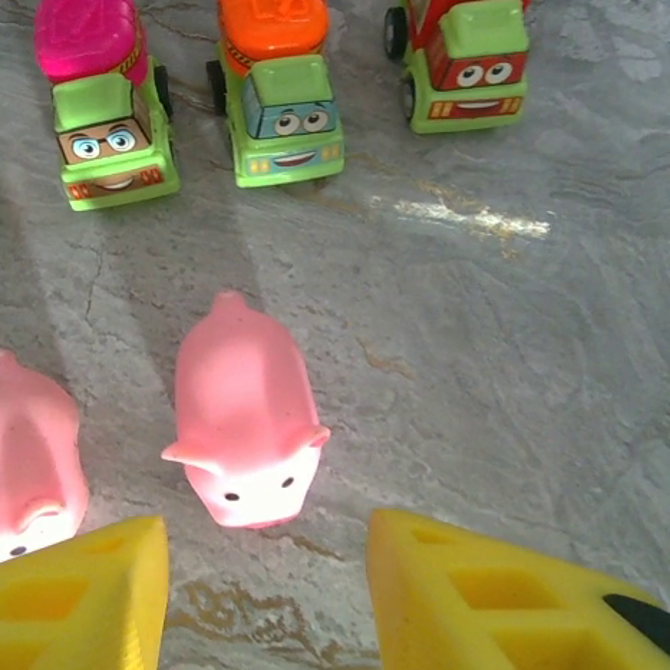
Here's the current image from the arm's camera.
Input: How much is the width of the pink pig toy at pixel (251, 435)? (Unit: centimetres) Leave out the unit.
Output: 3.1
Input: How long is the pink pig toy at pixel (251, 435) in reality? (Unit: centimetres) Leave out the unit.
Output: 4.5
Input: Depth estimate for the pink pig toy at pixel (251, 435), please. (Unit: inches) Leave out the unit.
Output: 4.3
